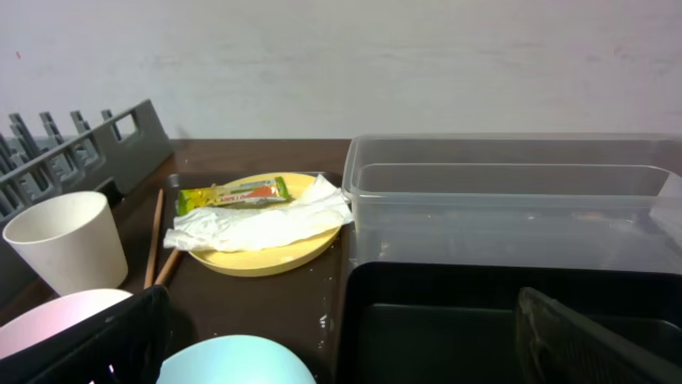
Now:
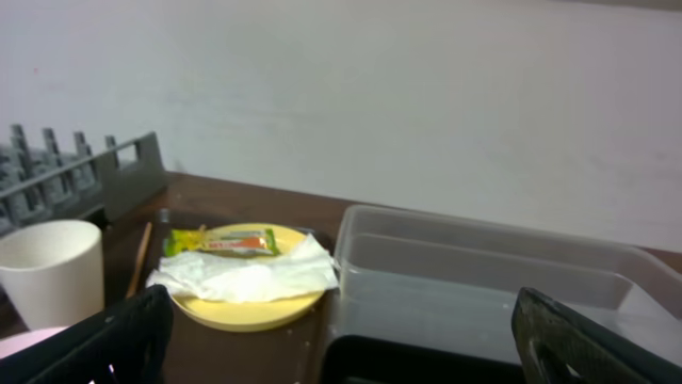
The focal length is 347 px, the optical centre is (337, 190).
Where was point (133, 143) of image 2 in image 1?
[129, 112]
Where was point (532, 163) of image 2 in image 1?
[548, 68]
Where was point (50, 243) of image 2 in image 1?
[60, 215]
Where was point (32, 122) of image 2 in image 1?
[29, 110]
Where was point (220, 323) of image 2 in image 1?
[241, 270]
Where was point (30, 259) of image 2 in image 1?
[43, 232]
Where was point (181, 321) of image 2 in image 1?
[203, 274]
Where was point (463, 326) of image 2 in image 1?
[485, 239]
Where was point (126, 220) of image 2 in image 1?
[139, 190]
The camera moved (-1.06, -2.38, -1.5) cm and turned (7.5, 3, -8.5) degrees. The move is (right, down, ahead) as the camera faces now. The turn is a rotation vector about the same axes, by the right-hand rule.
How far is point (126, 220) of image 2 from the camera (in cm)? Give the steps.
Same point in image 1: (139, 190)
Lens distortion: small
Without the rotation = (139, 190) rotated by (-7.5, -3, 8.5) degrees = (112, 204)
Shift in y = 204 − 220 = -16 px
Pixels from centre = 204 − 190 = 14 px
Depth = (focal length × move down − pixels from centre × move ahead) ÷ shift = (347 × (-2.38) − 14 × (-1.5)) ÷ (-16) = (-825.86 − (-21)) ÷ (-16) = -804.86 ÷ (-16) = 50.3 cm
